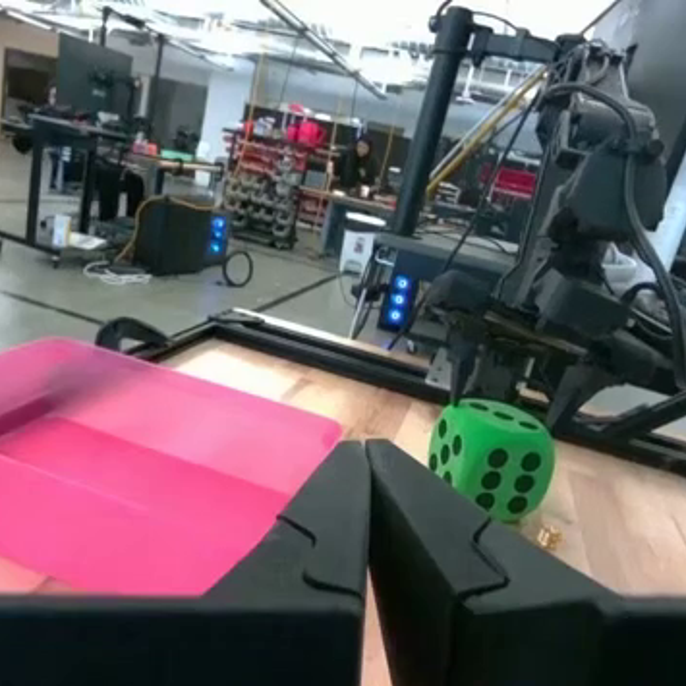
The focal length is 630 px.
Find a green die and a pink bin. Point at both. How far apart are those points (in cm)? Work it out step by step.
Green die: pixel (489, 451), depth ~ 47.1 cm
Pink bin: pixel (103, 466), depth ~ 46.2 cm
Gap across the image ~ 28.8 cm
Depth gap = 47.1 - 46.2 = 0.9 cm
Total distance = sqrt(gap across the image**2 + depth gap**2) = sqrt(28.8**2 + 0.9**2) = 28.8 cm
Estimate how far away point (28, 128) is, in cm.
396.8
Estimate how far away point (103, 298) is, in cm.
377.2
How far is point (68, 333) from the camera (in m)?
3.207
